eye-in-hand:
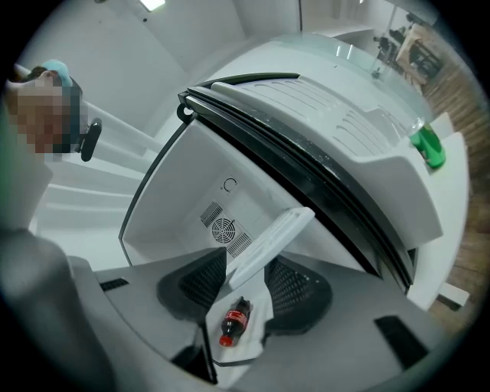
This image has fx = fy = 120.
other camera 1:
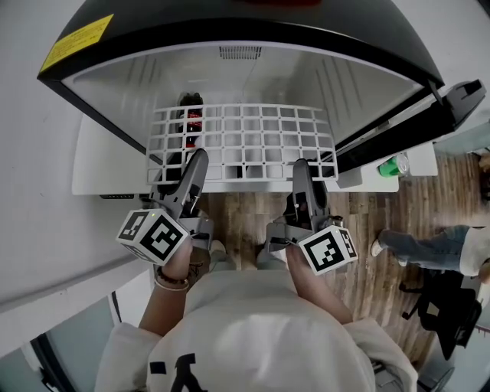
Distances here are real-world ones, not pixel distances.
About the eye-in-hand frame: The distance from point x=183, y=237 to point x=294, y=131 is 47.2 centimetres.
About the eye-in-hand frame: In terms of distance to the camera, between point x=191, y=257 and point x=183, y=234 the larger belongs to point x=183, y=234.
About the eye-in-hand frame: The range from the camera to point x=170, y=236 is 37.0 centimetres.
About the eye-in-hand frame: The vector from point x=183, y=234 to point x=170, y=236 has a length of 4.9 centimetres.
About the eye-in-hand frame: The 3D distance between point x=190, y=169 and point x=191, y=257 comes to 24.5 centimetres.
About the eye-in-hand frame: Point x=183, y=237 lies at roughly 39.5 centimetres from the camera.
